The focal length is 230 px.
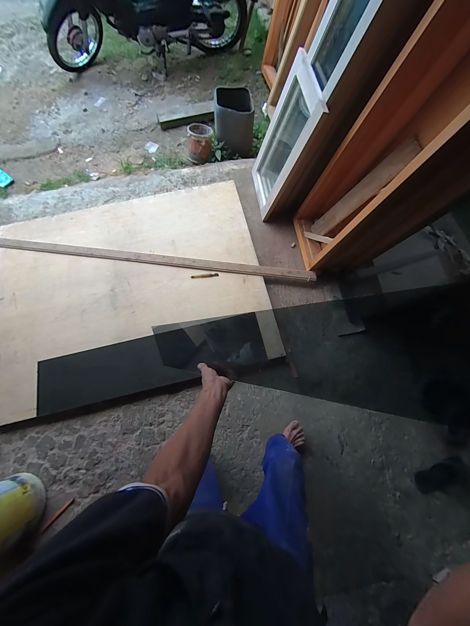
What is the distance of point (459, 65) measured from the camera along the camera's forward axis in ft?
2.498

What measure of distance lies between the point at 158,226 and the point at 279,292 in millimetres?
853

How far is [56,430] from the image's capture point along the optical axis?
3.740ft

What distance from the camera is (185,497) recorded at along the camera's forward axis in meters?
0.360

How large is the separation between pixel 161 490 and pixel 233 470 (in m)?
0.918

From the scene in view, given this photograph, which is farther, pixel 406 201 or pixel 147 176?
pixel 147 176

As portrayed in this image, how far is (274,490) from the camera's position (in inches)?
24.44

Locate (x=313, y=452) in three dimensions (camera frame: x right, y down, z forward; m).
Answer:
(0.381, 0.676, 1.111)

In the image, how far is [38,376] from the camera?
46.01 inches

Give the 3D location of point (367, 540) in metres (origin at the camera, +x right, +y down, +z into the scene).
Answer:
(0.591, 1.015, 1.026)

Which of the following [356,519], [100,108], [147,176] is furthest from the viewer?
[100,108]

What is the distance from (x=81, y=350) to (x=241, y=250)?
105.6 cm

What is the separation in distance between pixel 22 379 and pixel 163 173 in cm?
153.5

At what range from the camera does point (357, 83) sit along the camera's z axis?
2.924ft

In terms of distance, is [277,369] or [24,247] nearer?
[277,369]

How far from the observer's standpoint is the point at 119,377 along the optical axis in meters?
1.202

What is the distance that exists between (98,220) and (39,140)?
111.9 centimetres

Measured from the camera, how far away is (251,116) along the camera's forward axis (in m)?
1.540

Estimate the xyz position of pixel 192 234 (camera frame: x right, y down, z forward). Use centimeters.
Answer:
(-26.0, -48.1, 141.6)

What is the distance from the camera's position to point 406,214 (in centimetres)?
93.8

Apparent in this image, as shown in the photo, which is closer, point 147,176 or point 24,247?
point 24,247

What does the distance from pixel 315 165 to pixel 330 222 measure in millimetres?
299

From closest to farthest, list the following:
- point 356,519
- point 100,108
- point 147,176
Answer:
1. point 356,519
2. point 147,176
3. point 100,108
